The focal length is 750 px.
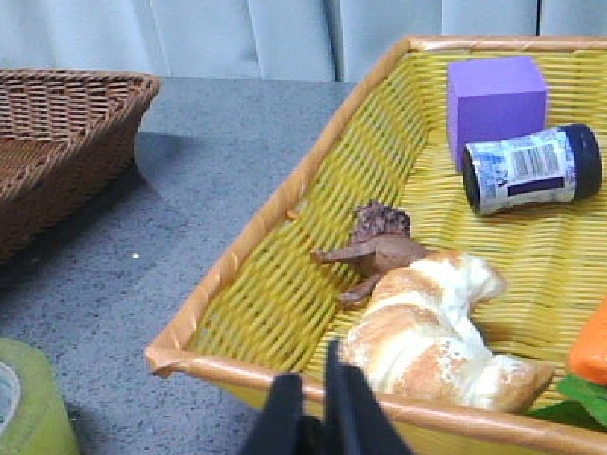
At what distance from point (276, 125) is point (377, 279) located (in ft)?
0.955

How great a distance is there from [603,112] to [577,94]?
0.075ft

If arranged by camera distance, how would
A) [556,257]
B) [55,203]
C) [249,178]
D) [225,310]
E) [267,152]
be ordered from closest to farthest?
[225,310], [556,257], [55,203], [249,178], [267,152]

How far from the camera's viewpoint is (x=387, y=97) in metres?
0.545

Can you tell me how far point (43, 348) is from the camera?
1.424 feet

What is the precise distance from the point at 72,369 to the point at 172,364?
136mm

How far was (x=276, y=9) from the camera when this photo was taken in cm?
73.7

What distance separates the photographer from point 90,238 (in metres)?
0.535

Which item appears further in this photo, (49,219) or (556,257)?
(49,219)

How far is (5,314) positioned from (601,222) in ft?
1.230

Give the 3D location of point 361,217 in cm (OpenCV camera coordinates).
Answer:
(3.5, -0.6, 44.6)

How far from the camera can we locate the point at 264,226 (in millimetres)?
406

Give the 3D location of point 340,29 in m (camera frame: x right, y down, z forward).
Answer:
(0.037, -0.197, 0.744)

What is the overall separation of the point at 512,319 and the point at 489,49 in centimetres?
24.7

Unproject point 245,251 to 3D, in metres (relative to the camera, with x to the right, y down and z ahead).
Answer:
(-0.030, 0.012, 0.384)

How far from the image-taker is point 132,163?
0.630 m

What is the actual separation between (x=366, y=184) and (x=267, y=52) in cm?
32.3

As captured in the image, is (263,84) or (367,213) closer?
(367,213)

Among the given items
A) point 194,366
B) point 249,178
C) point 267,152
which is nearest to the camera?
point 194,366

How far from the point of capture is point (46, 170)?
48.8 centimetres

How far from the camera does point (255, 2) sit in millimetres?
740

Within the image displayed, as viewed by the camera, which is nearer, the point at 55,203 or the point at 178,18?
the point at 55,203

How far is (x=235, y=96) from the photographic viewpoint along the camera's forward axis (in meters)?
0.751
